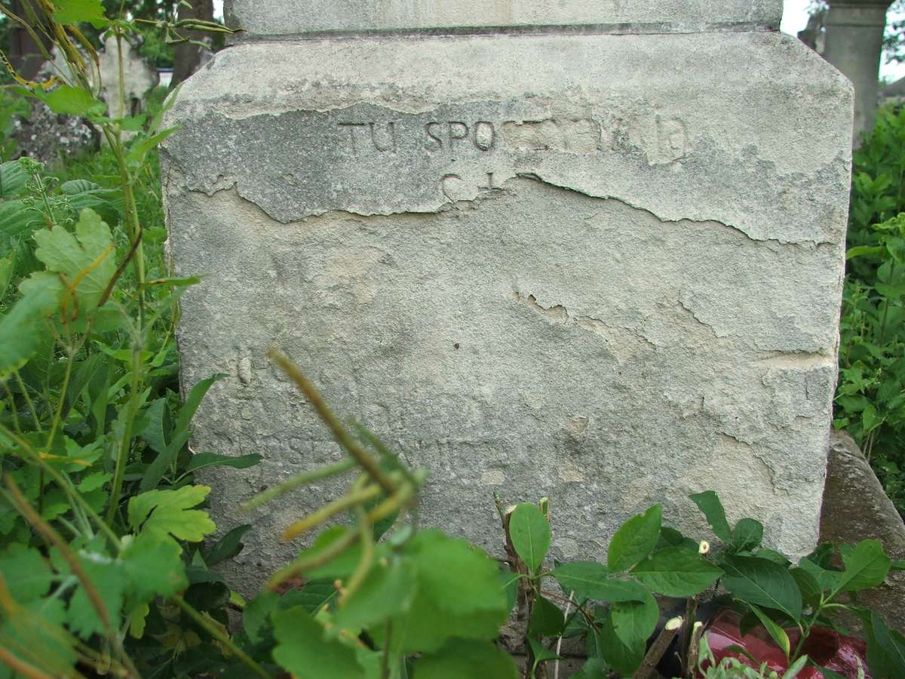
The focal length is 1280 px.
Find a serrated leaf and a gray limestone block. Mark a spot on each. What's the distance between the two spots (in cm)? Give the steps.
Serrated leaf: pixel (78, 261), depth ≈ 86.5 cm
Gray limestone block: pixel (516, 271), depth ≈ 115.4 cm
Offset in the image plane ≈ 31.1 cm
Depth offset = 115.4 - 86.5 = 28.9 cm
Distance = √(offset in the image plane² + depth offset²) = √(31.1² + 28.9²) = 42.5 cm
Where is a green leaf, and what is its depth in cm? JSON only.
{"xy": [177, 434], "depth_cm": 107.1}
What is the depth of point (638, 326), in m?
1.160
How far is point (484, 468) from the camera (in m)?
1.203
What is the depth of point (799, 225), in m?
1.124
